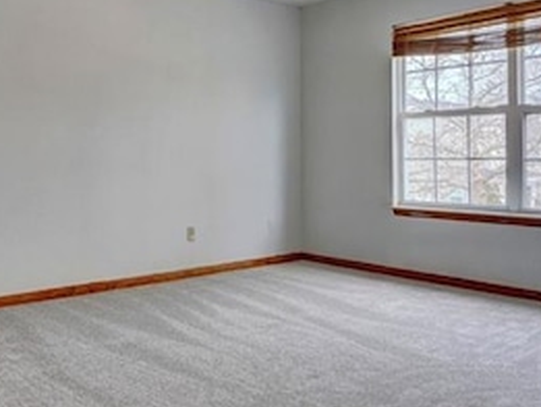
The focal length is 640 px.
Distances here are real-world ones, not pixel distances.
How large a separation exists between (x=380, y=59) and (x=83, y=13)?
2.51 meters

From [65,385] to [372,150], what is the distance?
3.56m

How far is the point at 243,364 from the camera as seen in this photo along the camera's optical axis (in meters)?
3.19

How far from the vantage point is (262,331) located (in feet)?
12.4

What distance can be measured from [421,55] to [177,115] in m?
2.01

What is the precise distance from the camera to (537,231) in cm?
476

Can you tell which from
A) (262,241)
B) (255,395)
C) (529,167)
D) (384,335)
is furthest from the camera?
(262,241)

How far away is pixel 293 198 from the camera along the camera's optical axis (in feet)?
20.1

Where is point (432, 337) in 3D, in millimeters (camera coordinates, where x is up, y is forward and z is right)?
(-721, 3781, 856)

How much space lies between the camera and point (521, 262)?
15.9ft

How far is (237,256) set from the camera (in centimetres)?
566

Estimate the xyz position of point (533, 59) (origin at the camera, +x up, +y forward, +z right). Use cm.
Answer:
(102, 478, 180)

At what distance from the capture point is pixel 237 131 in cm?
561

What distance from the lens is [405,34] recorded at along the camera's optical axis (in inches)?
211

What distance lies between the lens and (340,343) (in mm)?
3589

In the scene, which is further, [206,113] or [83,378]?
[206,113]

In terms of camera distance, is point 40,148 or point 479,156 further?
point 479,156

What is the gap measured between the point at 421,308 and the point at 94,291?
2.24 metres

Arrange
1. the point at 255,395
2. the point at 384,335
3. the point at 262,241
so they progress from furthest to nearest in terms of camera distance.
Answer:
the point at 262,241 > the point at 384,335 > the point at 255,395

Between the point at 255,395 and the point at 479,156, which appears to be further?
the point at 479,156

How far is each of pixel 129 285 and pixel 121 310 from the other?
70 cm

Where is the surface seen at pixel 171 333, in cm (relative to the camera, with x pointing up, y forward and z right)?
(-73, 367, -58)

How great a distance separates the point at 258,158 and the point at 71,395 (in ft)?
11.2
